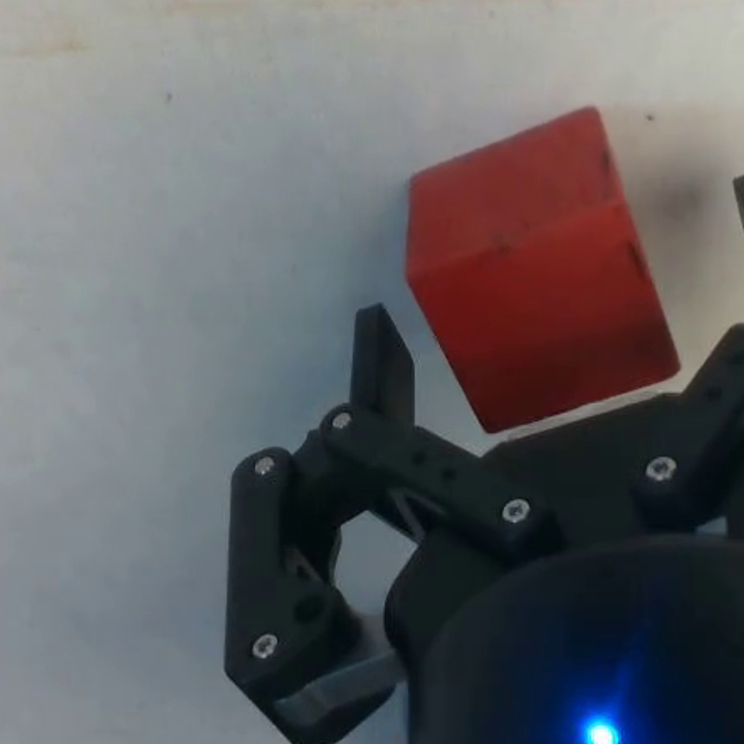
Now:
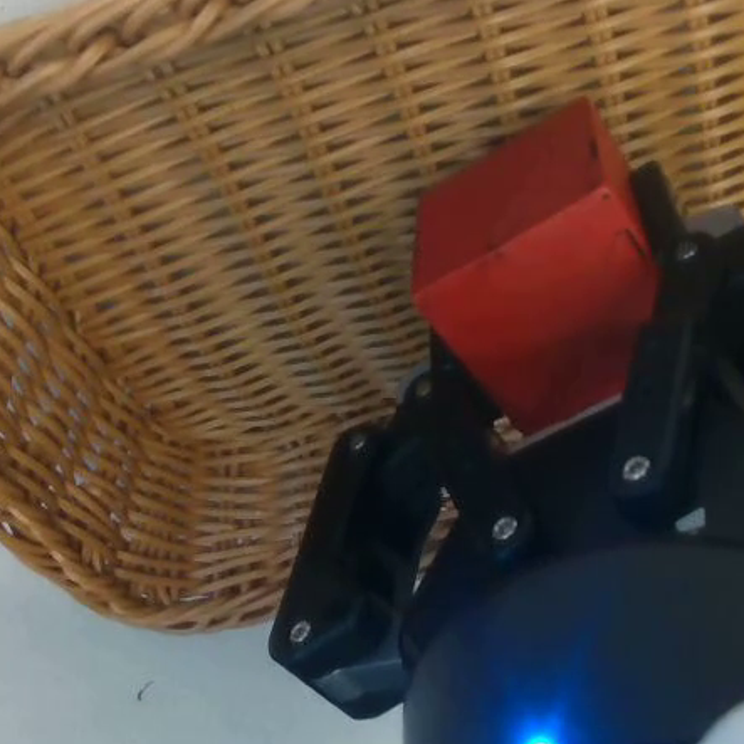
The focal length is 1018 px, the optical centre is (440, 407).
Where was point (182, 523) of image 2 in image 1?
out of view
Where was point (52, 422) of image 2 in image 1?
out of view
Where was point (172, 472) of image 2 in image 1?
out of view
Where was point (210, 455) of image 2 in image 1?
out of view
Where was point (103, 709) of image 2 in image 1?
out of view
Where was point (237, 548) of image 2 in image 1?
out of view
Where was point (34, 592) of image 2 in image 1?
out of view
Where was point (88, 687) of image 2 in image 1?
out of view
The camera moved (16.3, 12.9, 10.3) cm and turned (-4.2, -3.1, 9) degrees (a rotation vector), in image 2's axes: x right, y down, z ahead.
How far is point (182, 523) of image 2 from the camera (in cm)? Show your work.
Same point in image 1: out of view, so can't triangulate
Estimated depth ≈ 33.1 cm
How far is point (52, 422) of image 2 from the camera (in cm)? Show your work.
Same point in image 1: out of view, so can't triangulate
Estimated depth ≈ 29.2 cm
